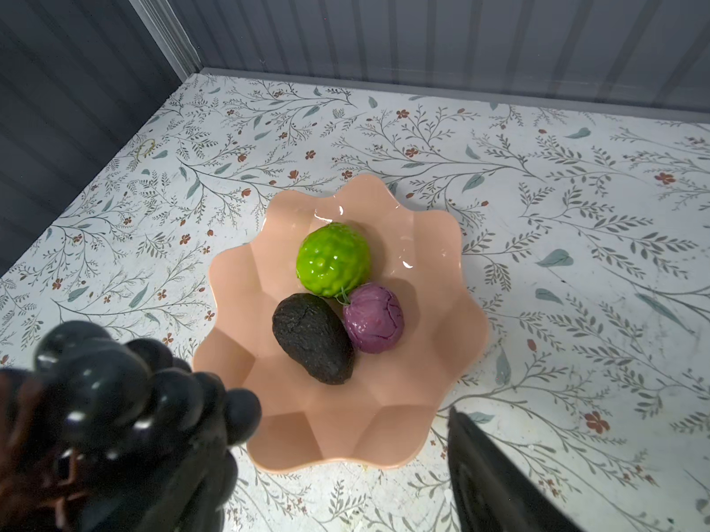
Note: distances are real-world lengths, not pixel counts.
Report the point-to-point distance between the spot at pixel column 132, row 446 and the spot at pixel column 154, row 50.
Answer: Roughly 80.1 centimetres in a straight line.
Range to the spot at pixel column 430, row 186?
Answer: 37.1 centimetres, roughly.
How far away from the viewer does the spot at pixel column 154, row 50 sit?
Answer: I'd estimate 59.8 centimetres.
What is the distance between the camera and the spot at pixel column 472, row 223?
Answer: Close to 33.8 centimetres.
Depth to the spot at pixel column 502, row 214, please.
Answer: The camera is 33.6 centimetres from the spot at pixel column 502, row 214.
